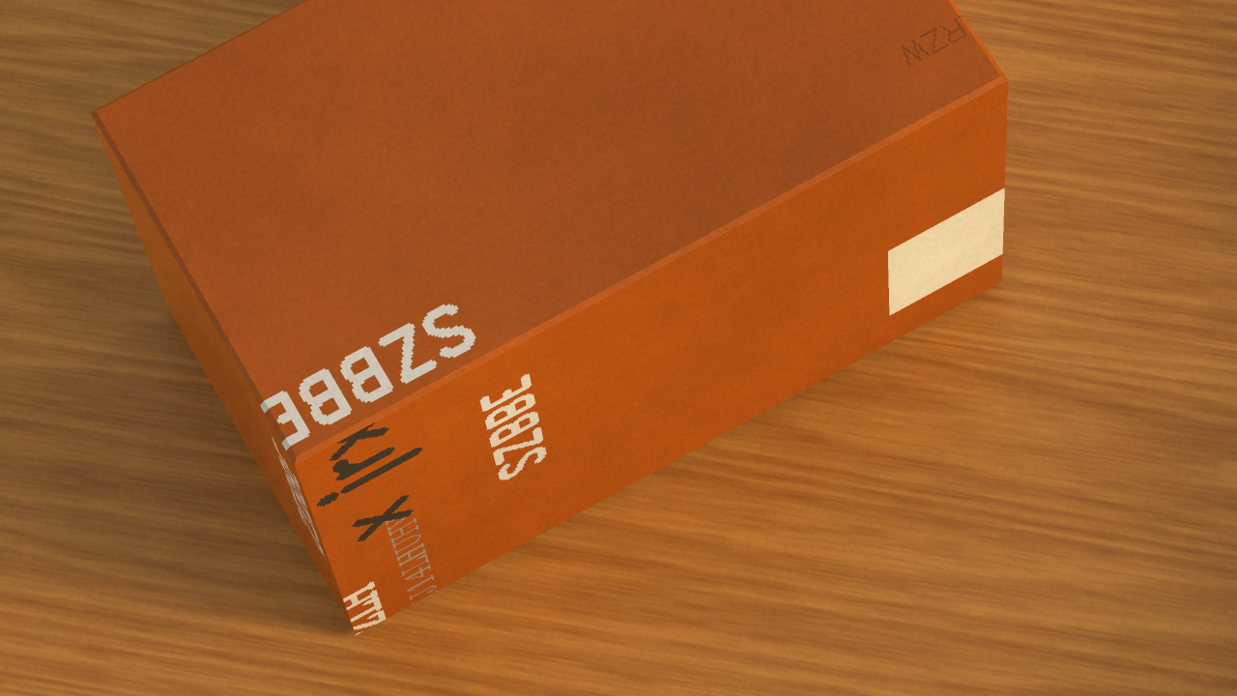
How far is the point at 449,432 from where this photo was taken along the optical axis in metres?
0.628

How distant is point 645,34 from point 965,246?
7.0 cm

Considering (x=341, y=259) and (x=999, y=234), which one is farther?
(x=999, y=234)

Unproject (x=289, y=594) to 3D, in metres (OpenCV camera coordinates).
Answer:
(-0.052, 0.039, 0.678)

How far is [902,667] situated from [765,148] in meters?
0.092

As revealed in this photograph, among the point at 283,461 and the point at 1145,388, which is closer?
the point at 283,461

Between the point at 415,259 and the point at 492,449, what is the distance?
36mm

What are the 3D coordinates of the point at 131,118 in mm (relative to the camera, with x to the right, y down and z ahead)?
(-72, -34, 633)

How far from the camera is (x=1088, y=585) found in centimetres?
67.0

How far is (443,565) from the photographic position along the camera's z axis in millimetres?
669

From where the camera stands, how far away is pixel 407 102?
631mm

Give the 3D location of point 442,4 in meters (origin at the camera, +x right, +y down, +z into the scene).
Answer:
(-0.026, -0.051, 0.638)

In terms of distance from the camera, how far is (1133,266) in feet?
2.268

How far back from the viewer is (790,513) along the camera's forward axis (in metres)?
0.678

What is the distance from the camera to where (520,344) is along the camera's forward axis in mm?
615

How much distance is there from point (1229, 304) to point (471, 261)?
13.8 cm

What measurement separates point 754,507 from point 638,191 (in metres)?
0.076

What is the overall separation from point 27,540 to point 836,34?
0.519ft

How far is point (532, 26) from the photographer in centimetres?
63.5

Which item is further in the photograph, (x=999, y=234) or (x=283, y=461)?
(x=999, y=234)

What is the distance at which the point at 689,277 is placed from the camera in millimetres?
627
